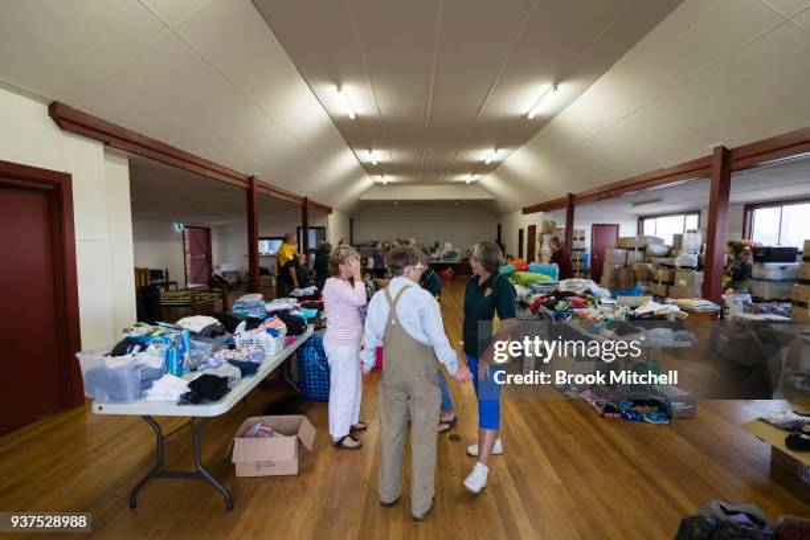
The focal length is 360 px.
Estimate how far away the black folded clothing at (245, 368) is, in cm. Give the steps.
Opposite edges: (227, 361), (260, 365)
Real size ~ 20.2 cm
Apparent size = sqrt((260 - 227)**2 + (365 - 361)**2) = 33 px
Distance from the camera = focal length * real size / apparent size = 360 * 20.2 / 33 = 220.4 cm
